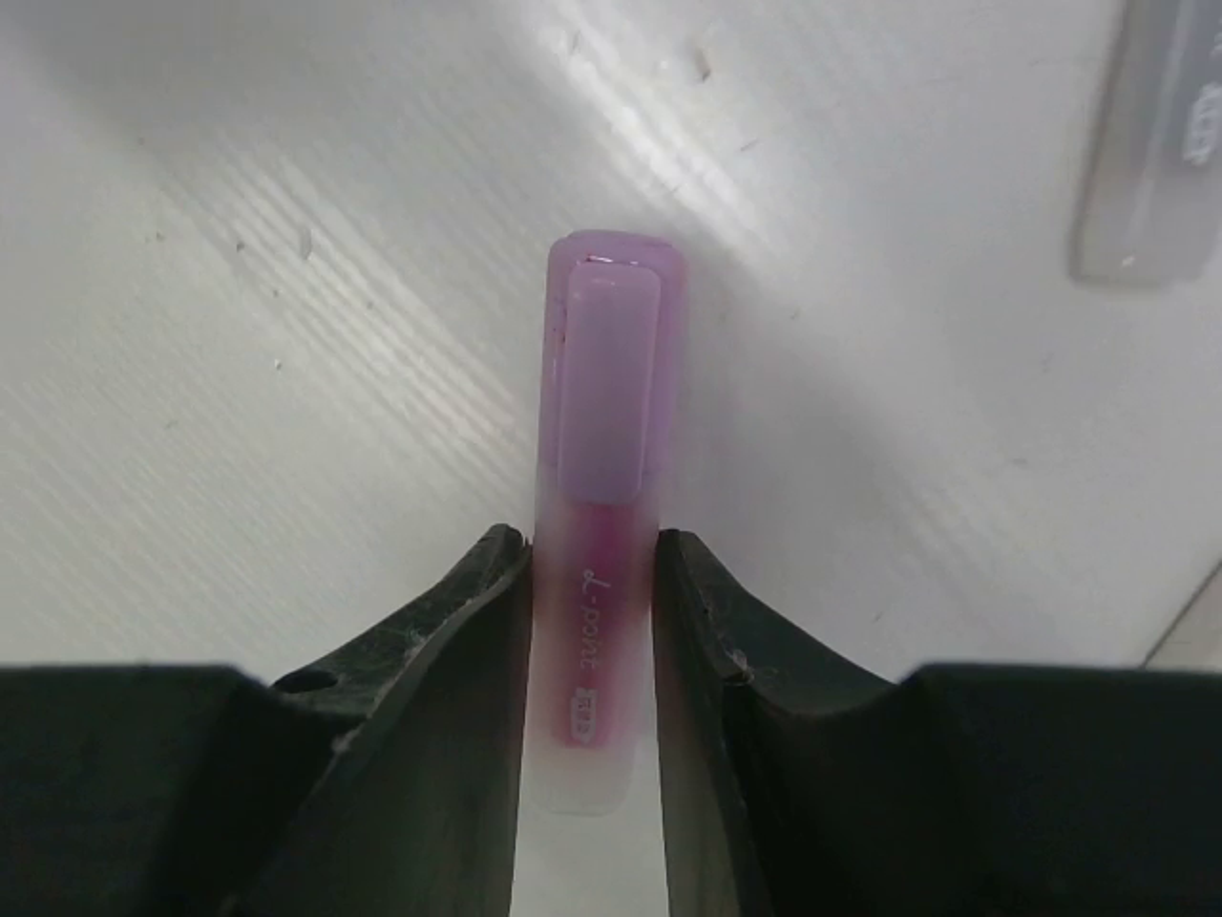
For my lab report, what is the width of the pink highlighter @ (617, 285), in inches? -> Roughly 0.9 inches
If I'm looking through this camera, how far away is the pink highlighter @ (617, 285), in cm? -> Roughly 11.9 centimeters
